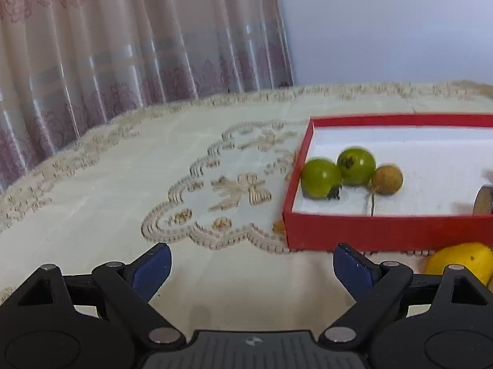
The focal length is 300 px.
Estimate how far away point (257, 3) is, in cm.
118.5
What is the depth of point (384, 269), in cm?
9.4
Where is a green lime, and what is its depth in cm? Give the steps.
Pixel: (320, 177)
Opposite edges: (300, 178), (341, 178)
Span in pixels = 341 - 300 = 41 px
Actual span ≈ 3.5 cm
Distance from the camera = focal length * actual span / span in pixels = 300 * 3.5 / 41 = 25.6 cm
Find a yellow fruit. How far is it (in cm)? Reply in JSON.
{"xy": [476, 256], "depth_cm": 13.4}
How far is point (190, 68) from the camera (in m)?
0.985
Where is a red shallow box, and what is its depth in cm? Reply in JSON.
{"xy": [447, 156], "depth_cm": 27.5}
